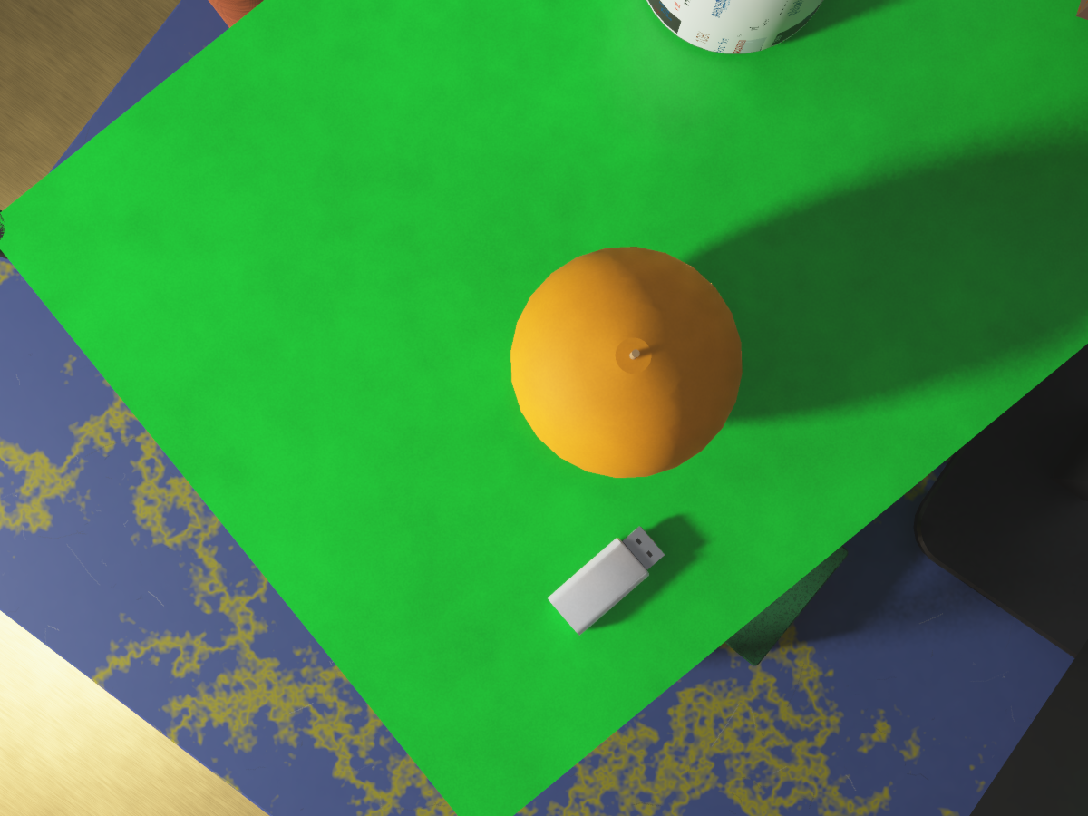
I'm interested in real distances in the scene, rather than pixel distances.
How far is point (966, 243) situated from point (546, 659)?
0.223m

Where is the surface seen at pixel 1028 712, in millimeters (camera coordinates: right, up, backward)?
(301, -189, -751)

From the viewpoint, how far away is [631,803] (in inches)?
29.52

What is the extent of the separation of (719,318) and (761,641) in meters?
0.368

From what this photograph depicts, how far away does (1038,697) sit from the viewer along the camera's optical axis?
0.751 metres

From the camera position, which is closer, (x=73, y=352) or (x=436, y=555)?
(x=436, y=555)

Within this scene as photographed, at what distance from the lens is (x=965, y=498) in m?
0.744

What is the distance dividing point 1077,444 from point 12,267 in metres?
0.668

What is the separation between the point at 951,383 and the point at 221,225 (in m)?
0.281

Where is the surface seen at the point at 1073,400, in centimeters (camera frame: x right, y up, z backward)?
(32.7, 0.5, -74.6)

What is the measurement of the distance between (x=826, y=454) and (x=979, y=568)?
0.341m

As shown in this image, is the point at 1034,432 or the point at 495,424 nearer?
the point at 495,424

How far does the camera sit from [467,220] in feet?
1.499

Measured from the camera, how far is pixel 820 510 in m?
0.454

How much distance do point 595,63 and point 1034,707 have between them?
0.517m

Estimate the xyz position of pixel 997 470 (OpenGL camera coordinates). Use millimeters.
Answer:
(280, -38, -745)

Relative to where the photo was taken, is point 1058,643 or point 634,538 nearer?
point 634,538

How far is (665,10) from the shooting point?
44.1 cm

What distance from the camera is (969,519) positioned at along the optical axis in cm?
74.4

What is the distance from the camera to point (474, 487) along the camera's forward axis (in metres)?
0.454

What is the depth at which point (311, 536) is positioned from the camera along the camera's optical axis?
17.87 inches
